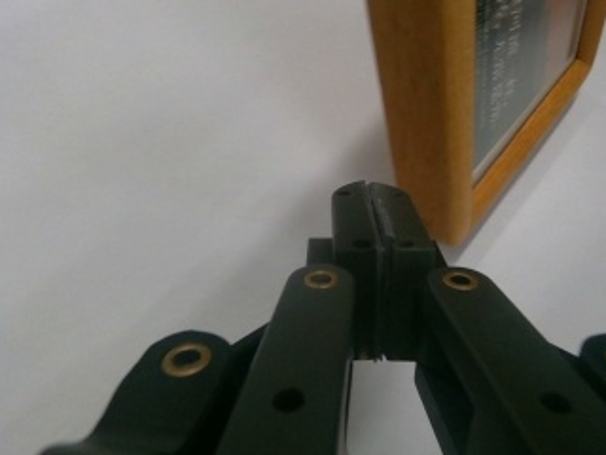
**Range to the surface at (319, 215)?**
14.5 cm.

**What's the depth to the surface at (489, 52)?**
9.3 cm.

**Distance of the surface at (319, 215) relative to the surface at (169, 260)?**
5.1 cm.

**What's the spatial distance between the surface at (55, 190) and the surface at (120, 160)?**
2.2 cm.

